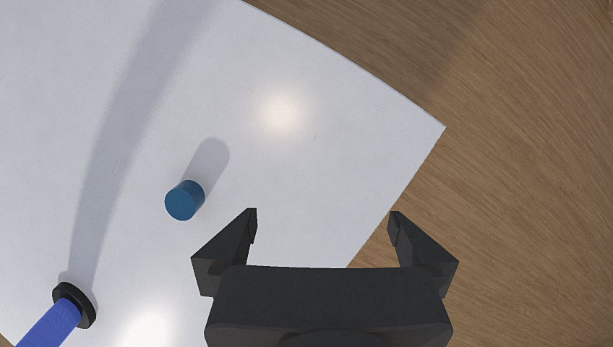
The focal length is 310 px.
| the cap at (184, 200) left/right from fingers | left: 135 mm |
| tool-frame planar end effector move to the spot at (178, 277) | left: 177 mm / down: 175 mm |
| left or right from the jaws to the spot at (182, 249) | left |
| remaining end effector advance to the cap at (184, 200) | 103 mm |
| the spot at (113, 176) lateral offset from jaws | left: 246 mm |
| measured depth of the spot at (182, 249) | 345 mm |
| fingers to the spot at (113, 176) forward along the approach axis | 136 mm |
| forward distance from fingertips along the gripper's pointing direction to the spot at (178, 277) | 114 mm |
